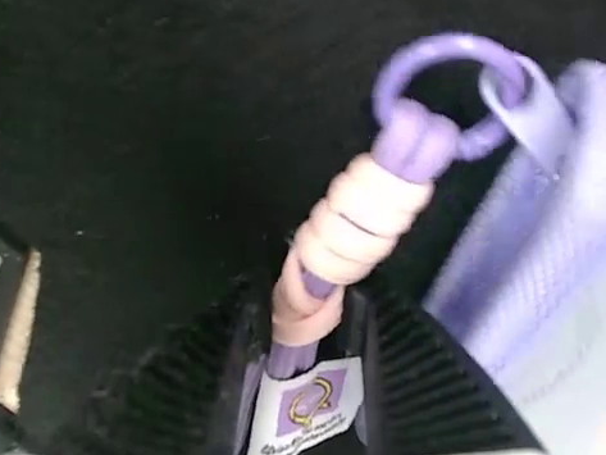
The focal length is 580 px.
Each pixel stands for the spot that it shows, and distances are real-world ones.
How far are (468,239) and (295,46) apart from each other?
53mm

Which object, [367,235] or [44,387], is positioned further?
[44,387]

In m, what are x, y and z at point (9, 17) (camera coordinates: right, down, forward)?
(-0.051, -0.037, 0.102)

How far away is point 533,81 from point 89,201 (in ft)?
0.295

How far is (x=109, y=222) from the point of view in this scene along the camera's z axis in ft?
0.414

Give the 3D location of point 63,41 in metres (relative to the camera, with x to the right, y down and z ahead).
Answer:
(-0.043, -0.033, 0.105)

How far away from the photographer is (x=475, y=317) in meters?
0.121

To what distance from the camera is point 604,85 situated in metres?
0.099

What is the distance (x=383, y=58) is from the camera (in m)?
0.103

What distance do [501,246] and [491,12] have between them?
0.147ft

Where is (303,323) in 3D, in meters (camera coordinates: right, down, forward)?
(0.000, 0.020, 0.124)

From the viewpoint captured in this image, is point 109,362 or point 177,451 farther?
point 109,362

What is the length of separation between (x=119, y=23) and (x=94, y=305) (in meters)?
0.068

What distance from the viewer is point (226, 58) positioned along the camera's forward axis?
0.344 feet

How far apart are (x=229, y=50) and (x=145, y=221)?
0.043 m

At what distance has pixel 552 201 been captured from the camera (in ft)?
0.344

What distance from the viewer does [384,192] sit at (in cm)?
10.2

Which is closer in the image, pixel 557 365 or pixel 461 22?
pixel 461 22

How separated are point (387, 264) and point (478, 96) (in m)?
0.042

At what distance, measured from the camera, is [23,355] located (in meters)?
0.153

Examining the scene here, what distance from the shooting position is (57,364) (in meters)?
0.152
